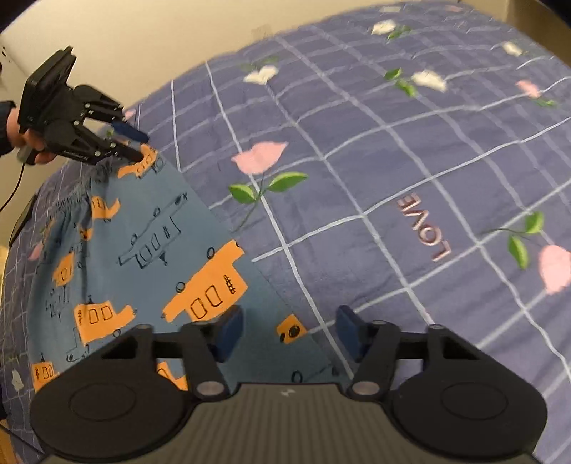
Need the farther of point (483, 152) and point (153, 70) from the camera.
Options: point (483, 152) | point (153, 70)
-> point (153, 70)
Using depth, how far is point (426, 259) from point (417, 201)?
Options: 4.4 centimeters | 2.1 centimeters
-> 4.4 centimeters
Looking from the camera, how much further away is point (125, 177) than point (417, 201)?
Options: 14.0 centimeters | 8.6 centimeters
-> 8.6 centimeters
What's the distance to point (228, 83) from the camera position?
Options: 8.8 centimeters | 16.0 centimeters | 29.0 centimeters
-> 29.0 centimeters
